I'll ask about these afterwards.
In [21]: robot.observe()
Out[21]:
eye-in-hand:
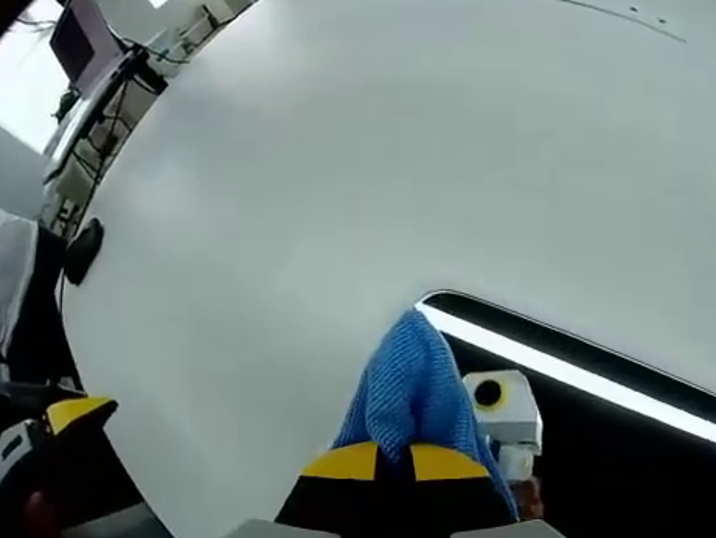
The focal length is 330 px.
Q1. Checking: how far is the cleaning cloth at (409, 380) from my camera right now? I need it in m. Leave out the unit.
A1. 0.101

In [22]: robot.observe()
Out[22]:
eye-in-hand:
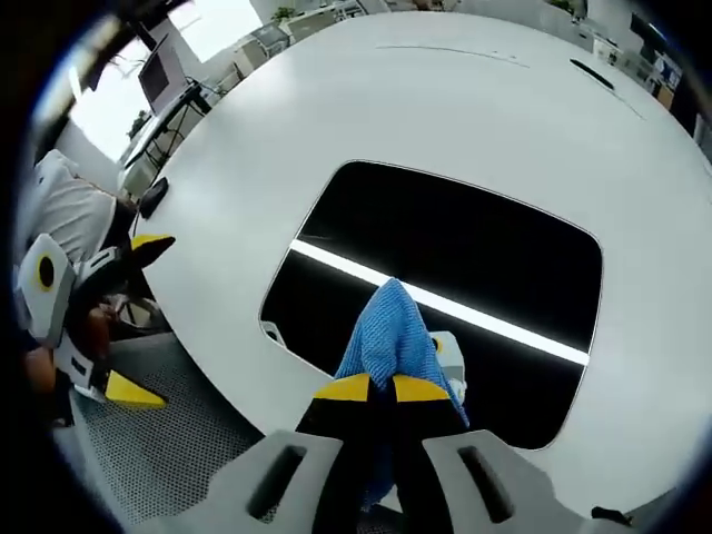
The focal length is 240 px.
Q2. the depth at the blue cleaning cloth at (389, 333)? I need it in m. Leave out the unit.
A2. 0.103

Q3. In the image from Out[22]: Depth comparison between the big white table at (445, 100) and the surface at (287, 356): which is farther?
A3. big white table at (445, 100)

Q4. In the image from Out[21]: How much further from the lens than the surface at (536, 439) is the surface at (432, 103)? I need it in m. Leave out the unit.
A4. 0.107

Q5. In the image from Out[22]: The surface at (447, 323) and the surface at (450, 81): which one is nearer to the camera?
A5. surface at (447, 323)

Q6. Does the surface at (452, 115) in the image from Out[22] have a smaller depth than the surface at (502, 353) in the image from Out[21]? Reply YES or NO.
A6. NO

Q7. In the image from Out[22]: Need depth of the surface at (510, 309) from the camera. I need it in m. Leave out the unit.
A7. 0.122

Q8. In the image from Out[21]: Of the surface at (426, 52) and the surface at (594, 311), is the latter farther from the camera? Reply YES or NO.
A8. NO

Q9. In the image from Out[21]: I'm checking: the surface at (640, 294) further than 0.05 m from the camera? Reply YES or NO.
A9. YES

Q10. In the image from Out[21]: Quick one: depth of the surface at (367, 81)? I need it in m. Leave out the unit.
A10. 0.239

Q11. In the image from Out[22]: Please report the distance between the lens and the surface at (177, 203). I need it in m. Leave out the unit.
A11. 0.280

